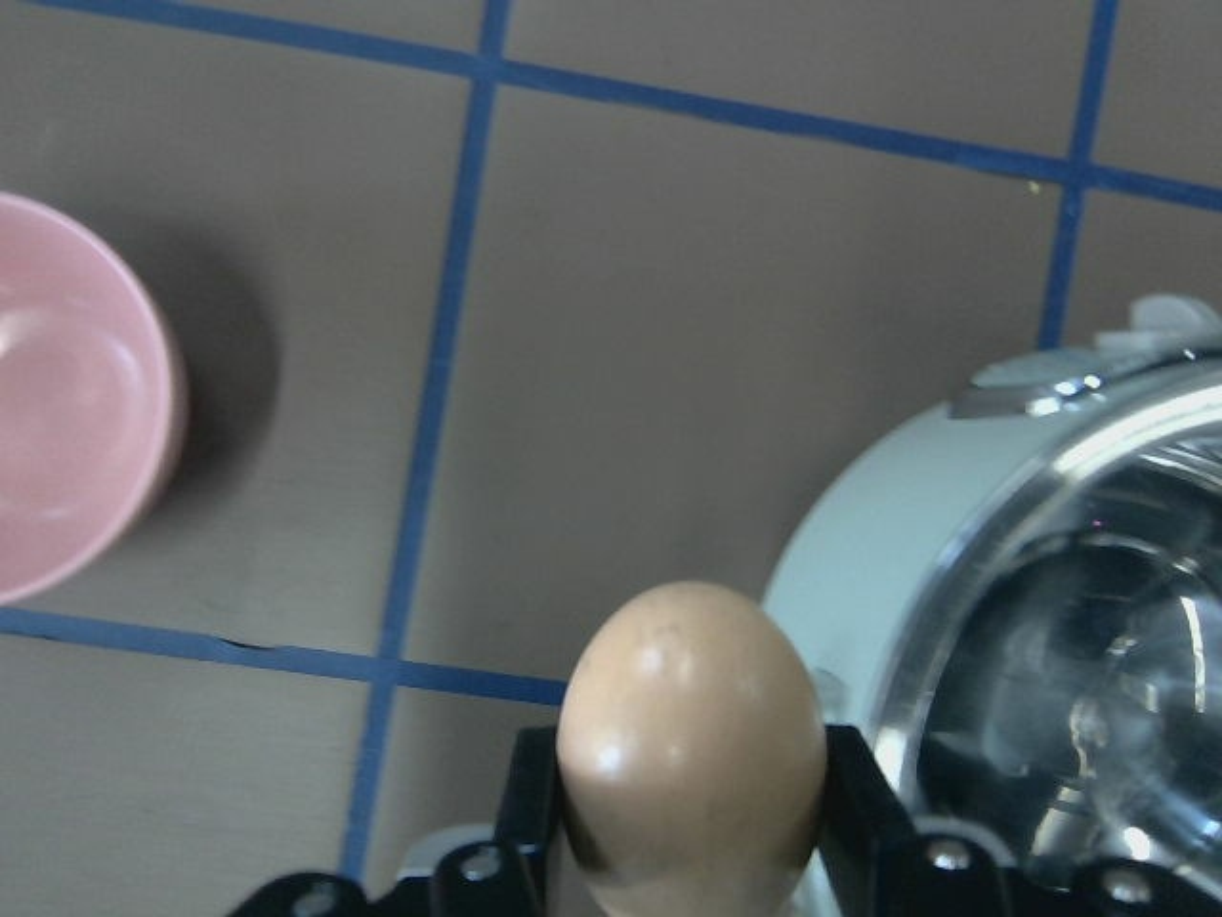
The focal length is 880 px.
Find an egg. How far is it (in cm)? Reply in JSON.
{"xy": [690, 734], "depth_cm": 13.1}
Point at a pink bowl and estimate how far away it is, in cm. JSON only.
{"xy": [90, 367], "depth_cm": 32.8}
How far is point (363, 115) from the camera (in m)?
0.344
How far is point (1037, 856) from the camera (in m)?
0.308
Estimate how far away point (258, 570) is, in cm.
34.0
